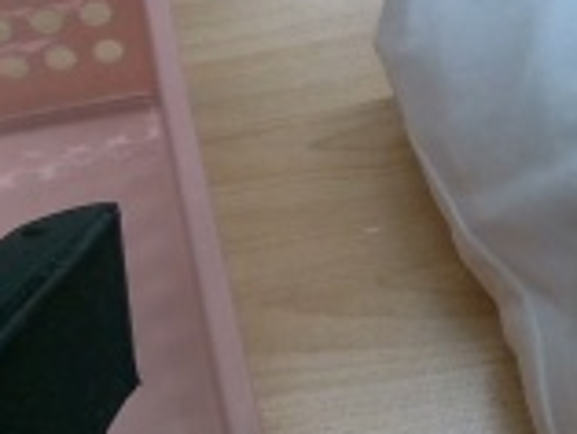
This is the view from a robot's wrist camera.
**Which is closest to the camera between the surface at (189, 332) and the surface at (137, 145)?**
The surface at (189, 332).

**camera to the surface at (299, 218) distance pls
Measure in meters. Roughly is fine.**
0.26 m.

**How much extra distance from the camera does the surface at (391, 262) have compared with the surface at (575, 428), in meters? Roughly is fine.**
0.07 m.

**Estimate, in the real 3D scene, the distance from the surface at (189, 332) to the surface at (112, 119). Measure in meters. Roughly is fine.**
0.09 m.

**What's the z-distance of the surface at (45, 185) from the camera, in meters? Roughly is fine.**
0.27 m.

**Is the surface at (112, 119) out past 0.7 m from the camera?**
No.

**Estimate how far the surface at (45, 185) lies from the surface at (299, 218) in the physical scene. Measure in meters. Roughly is fine.**
0.08 m.

